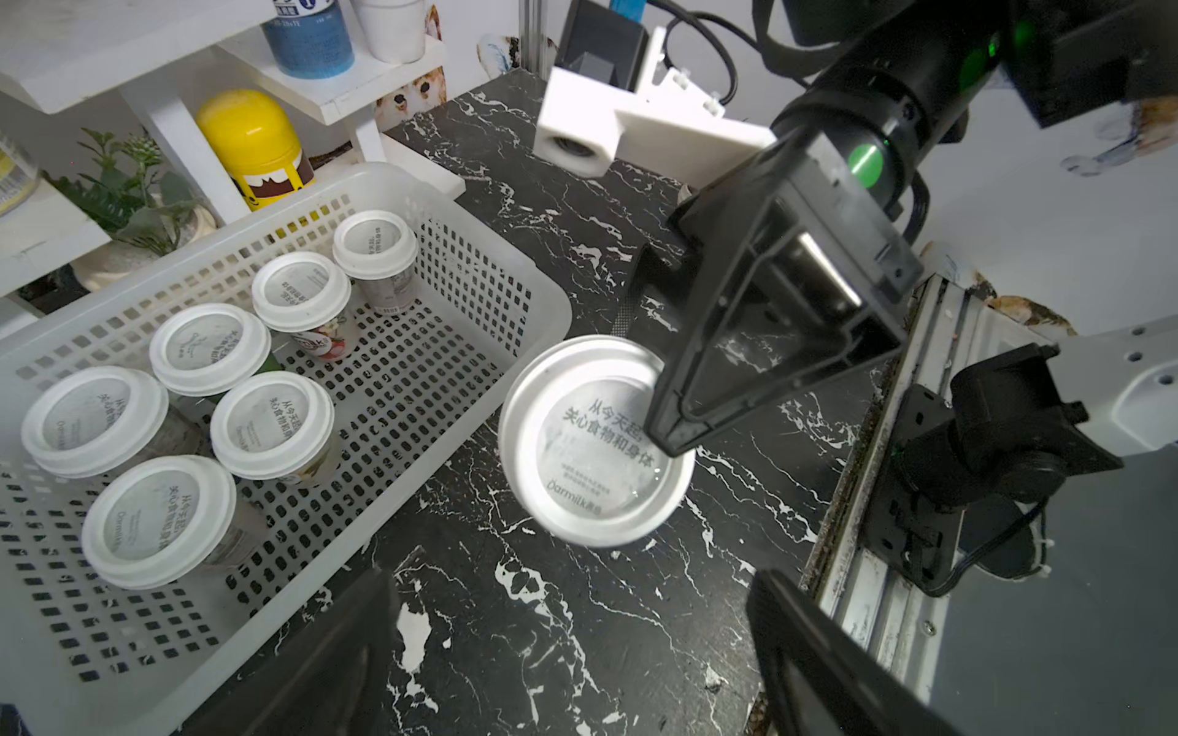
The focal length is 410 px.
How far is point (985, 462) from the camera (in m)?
0.322
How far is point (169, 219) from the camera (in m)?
0.333
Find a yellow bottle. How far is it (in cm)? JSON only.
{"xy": [243, 121], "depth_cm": 35.7}
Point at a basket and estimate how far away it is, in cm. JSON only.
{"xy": [116, 660], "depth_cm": 21.0}
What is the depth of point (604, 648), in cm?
30.7
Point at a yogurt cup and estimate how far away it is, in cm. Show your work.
Pixel: (169, 522)
Opposite edges: (154, 459), (184, 573)
Span in the image = √((184 − 154)² + (573 − 459)²) = 118 px
True span ≈ 6.9 cm
Distance = focal length × true span ÷ span in the image = 410 × 6.9 ÷ 118 = 24.0 cm
